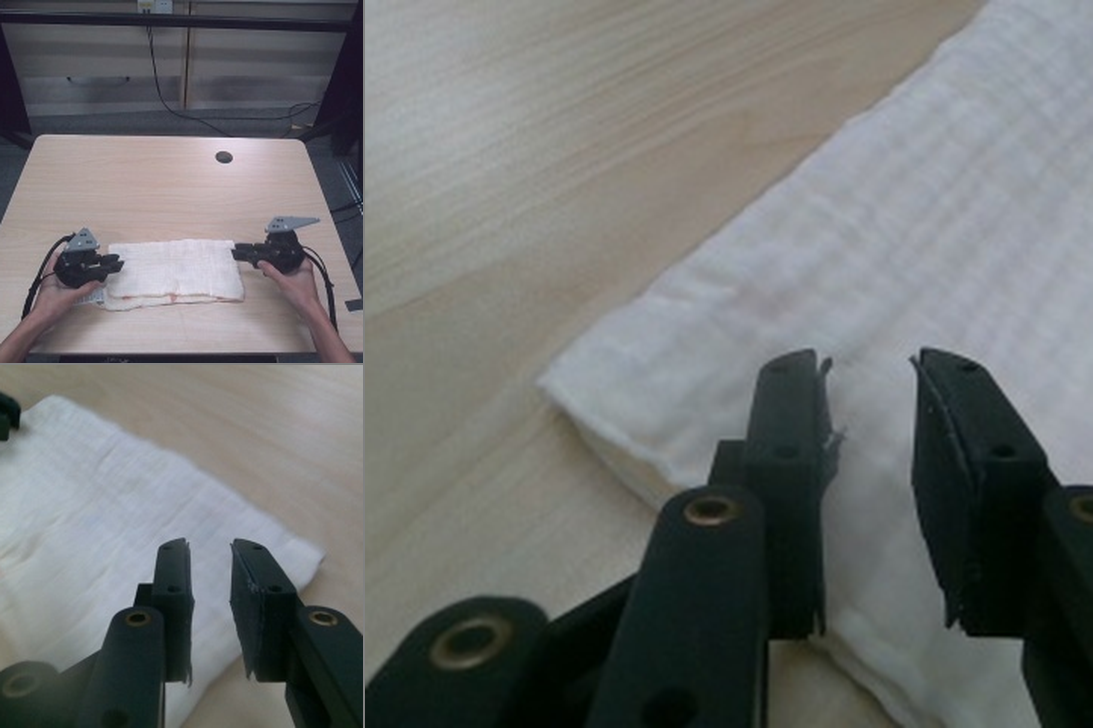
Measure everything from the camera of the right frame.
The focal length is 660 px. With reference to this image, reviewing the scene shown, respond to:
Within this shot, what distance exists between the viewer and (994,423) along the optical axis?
0.252 ft

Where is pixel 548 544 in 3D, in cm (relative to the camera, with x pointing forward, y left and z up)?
(12.0, 3.1, -3.2)

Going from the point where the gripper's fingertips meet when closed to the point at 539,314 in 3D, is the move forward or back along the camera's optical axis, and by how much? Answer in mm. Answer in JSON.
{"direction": "forward", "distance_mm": 34}

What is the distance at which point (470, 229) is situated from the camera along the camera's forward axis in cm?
15.8

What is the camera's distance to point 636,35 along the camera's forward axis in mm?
201

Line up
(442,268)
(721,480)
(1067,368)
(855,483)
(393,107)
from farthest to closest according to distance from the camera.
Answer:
(393,107), (442,268), (1067,368), (855,483), (721,480)

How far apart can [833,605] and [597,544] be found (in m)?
0.047

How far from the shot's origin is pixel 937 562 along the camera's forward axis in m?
0.083

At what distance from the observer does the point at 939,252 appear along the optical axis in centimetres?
14.9

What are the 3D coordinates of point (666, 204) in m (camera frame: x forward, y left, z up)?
(0.164, 0.015, 0.039)

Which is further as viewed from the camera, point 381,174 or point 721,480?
point 381,174

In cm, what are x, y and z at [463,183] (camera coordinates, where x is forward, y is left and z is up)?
(16.6, 6.3, 4.3)

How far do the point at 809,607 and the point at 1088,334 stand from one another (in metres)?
0.101

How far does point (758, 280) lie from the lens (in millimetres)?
132

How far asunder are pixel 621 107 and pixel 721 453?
0.423ft

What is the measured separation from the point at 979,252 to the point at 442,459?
0.123 meters

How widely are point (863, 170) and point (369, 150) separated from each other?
0.121 m

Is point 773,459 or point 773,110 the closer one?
point 773,459

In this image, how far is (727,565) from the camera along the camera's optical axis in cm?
6.1

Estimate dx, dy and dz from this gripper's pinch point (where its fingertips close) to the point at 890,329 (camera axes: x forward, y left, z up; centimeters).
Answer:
(1.8, -1.0, 1.5)

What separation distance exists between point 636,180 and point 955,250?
0.263 ft

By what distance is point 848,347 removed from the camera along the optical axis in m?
0.124

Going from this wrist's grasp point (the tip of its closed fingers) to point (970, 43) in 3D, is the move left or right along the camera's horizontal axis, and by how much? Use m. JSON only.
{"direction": "right", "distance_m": 0.051}

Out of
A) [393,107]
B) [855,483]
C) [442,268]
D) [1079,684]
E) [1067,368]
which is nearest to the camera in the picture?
[1079,684]

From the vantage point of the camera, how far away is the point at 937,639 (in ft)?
0.295

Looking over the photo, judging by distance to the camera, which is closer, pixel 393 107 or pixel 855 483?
pixel 855 483

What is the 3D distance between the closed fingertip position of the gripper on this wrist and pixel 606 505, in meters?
0.047
